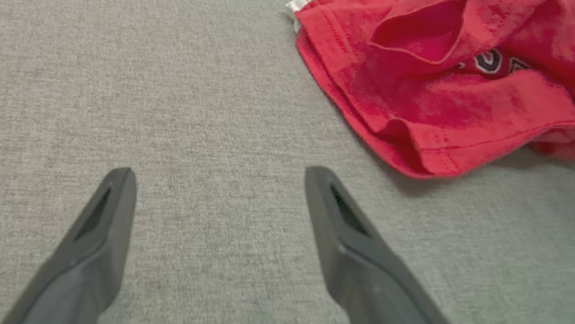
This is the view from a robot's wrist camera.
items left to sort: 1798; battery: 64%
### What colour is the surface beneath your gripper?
The surface is grey.

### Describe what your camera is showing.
Two gripper fingers reach in from the bottom over a woven fabric surface, with a crumpled piece of cloth at the upper right.

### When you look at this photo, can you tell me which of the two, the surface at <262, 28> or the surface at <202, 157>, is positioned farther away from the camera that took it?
surface at <262, 28>

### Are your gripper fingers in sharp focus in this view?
No, the gripper fingers look a little blurred.

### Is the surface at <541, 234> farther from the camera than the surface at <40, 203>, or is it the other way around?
surface at <541, 234>

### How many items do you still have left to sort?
There are 1798 items left to sort.

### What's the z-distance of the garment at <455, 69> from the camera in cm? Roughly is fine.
22

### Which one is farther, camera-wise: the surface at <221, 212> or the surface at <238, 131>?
surface at <238, 131>

